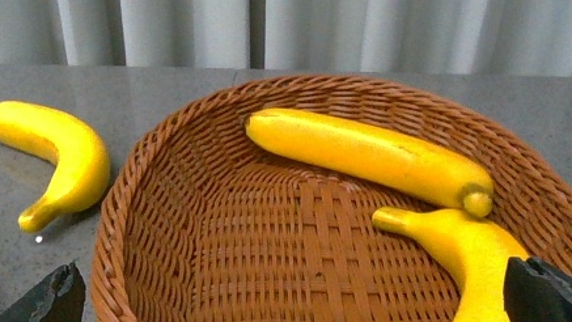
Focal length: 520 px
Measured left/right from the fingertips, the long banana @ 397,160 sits 9.9 centimetres to the right.
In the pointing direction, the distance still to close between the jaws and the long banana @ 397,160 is 22.7 centimetres.
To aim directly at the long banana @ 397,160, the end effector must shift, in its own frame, down.
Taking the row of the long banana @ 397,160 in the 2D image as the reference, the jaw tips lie below it.
